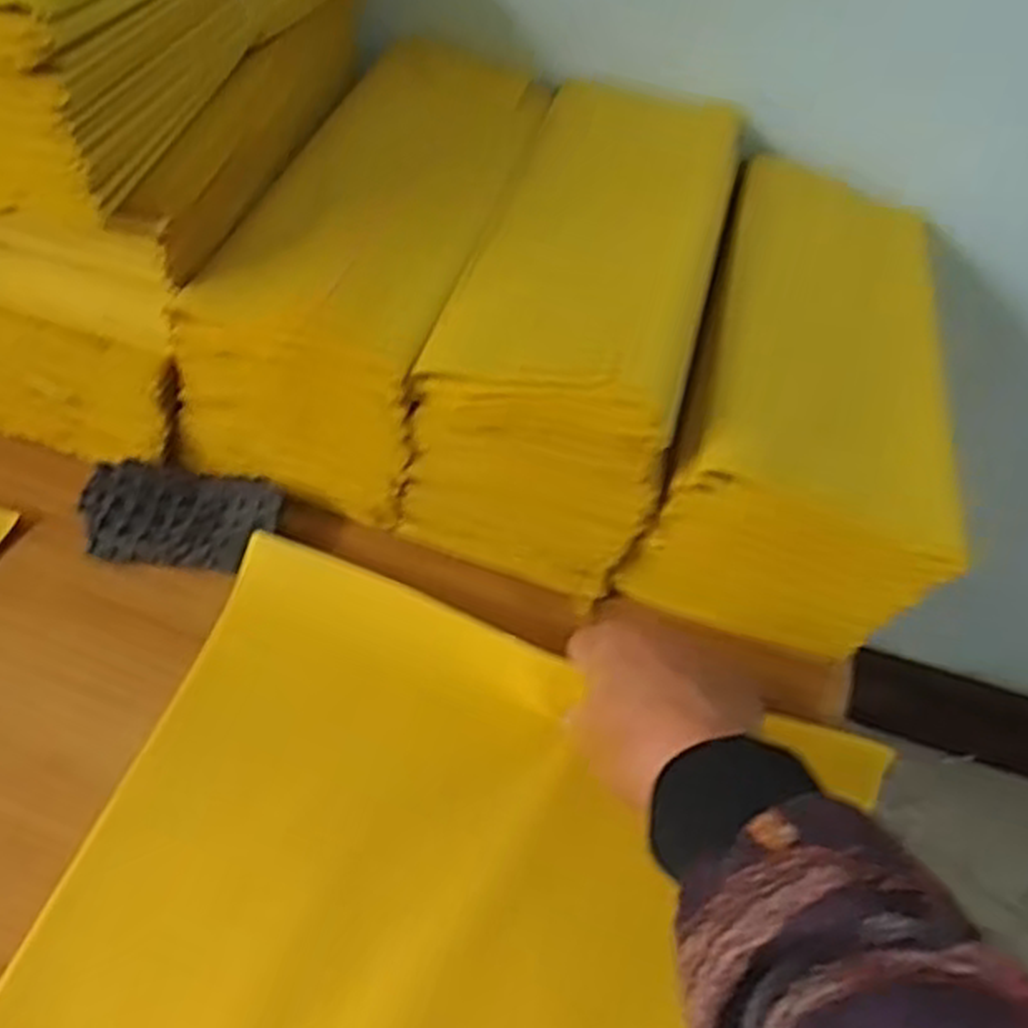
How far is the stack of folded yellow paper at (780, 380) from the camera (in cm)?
57.3
